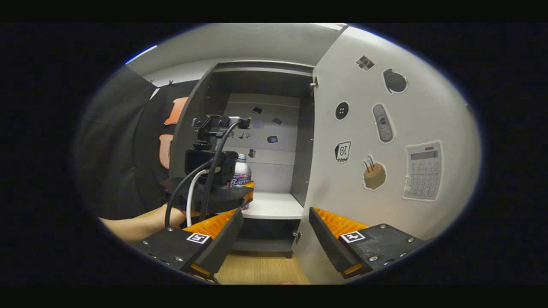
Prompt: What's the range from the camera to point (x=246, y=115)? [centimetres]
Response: Its depth is about 58.2 cm.

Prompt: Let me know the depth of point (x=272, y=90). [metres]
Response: The depth is 0.533 m.

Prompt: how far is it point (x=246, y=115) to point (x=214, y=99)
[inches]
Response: Roughly 7.8 in.

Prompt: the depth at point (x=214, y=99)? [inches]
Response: Estimated at 16.4 in.

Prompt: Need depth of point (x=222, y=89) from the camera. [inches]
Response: It's about 17.7 in away.

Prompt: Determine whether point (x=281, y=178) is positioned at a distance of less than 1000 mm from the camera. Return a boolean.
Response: true

